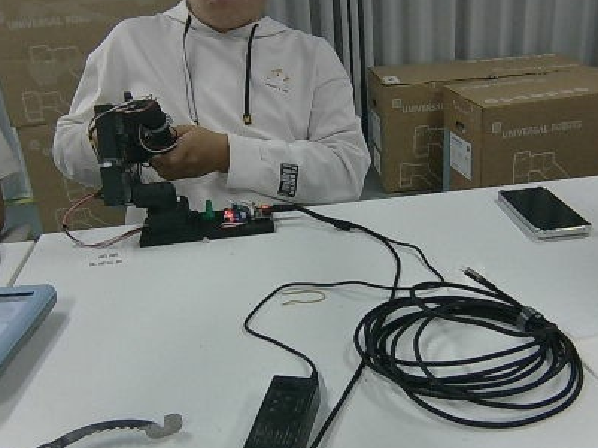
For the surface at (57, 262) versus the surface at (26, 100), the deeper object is the surface at (26, 100).
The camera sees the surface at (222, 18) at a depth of 1.31 m.
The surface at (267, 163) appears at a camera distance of 1.27 m.
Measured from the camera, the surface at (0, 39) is 2.63 m away.
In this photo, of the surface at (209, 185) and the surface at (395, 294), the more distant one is the surface at (209, 185).
